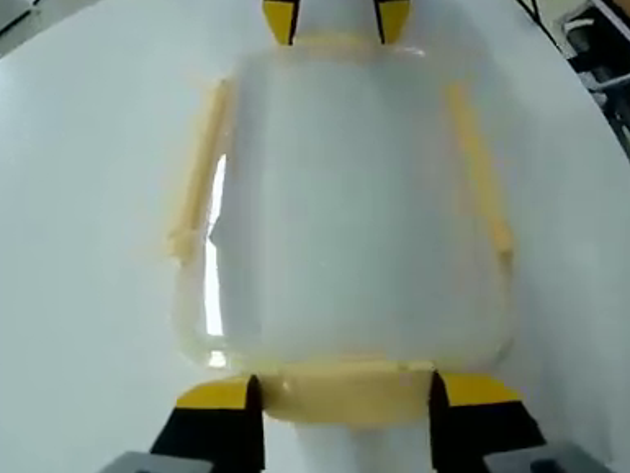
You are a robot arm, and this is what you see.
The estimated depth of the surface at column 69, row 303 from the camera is 172 mm.
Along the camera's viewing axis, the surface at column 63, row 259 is 182 mm out.
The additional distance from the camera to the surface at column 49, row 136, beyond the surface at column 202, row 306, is 58 mm.
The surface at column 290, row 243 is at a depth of 173 mm.
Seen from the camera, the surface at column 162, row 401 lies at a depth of 150 mm.
